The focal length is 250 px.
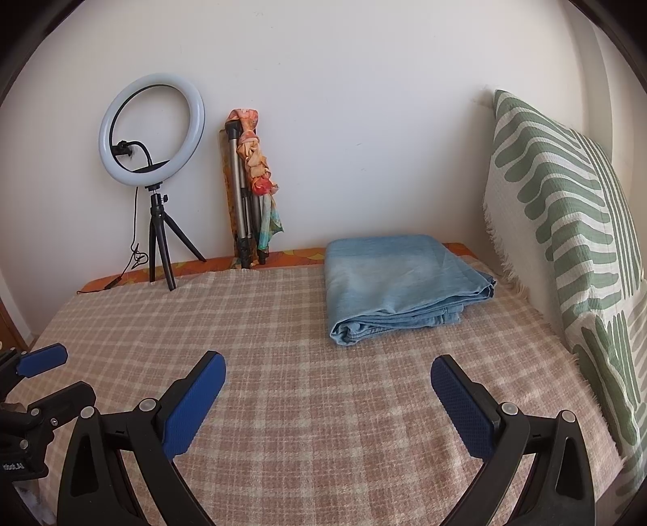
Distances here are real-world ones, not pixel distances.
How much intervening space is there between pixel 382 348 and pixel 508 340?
205 mm

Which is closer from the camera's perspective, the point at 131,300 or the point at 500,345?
the point at 500,345

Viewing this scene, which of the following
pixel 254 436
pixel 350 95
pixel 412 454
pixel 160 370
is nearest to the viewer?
pixel 412 454

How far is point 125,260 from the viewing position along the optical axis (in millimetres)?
535

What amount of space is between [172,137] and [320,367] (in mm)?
535

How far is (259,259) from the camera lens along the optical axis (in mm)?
531

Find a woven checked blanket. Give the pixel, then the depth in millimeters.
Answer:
(283, 364), 300 millimeters

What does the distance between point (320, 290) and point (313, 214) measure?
0.643ft

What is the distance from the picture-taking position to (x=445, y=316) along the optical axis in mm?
332

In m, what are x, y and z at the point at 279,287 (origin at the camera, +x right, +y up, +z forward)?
(-0.083, -0.016, 0.447)

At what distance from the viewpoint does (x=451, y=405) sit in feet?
0.26

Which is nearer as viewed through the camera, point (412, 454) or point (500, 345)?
point (412, 454)

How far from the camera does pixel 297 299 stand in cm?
41.4

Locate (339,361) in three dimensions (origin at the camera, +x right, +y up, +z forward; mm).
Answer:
(17, -105, 302)

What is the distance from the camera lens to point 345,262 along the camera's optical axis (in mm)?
446

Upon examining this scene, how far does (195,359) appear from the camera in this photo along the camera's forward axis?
305 mm

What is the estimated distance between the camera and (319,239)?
0.58 meters

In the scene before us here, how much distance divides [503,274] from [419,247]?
208 mm
